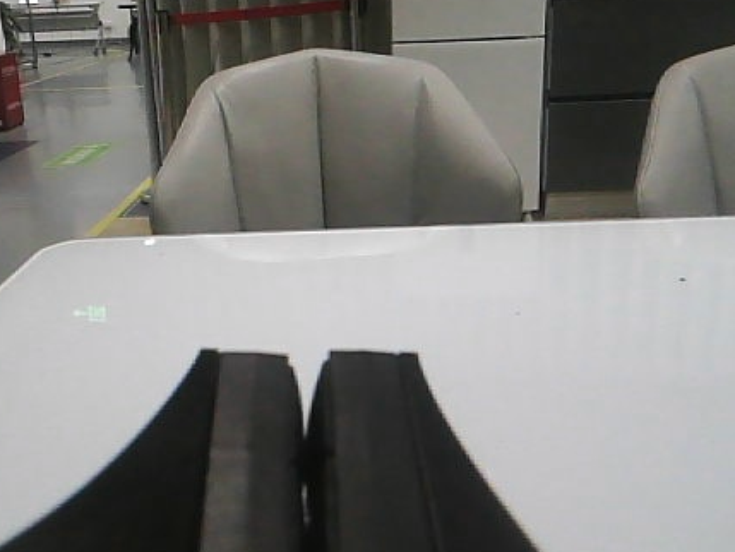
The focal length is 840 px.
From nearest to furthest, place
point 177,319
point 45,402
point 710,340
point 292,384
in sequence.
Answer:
point 292,384 < point 45,402 < point 710,340 < point 177,319

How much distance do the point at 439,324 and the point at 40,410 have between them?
307mm

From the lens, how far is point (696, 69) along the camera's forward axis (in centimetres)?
110.2

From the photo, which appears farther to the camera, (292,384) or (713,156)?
(713,156)

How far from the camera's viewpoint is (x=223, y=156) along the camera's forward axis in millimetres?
1133

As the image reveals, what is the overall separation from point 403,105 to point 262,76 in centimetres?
20.2

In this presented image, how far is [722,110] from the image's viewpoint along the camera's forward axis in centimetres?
108.3

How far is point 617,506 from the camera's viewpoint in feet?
1.49

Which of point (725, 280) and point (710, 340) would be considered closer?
point (710, 340)

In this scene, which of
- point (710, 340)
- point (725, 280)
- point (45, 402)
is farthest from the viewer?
point (725, 280)

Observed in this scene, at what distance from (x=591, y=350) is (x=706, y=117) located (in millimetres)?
577

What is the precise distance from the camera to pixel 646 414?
545 millimetres

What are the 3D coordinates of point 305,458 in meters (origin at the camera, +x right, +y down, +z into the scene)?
(-0.007, 0.022, 0.102)

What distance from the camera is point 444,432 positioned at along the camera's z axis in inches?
3.89

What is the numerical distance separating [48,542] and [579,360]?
1.872ft

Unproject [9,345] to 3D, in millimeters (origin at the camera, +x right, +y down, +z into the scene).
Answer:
(-283, 55, 654)

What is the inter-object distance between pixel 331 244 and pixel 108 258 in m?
0.23

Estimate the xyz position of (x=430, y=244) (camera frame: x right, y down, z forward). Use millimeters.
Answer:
(65, -33, 873)

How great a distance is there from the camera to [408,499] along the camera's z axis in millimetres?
86

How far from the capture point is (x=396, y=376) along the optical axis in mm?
109

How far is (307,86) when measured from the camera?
1187 mm

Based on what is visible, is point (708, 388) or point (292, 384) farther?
point (708, 388)

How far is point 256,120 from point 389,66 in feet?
0.68
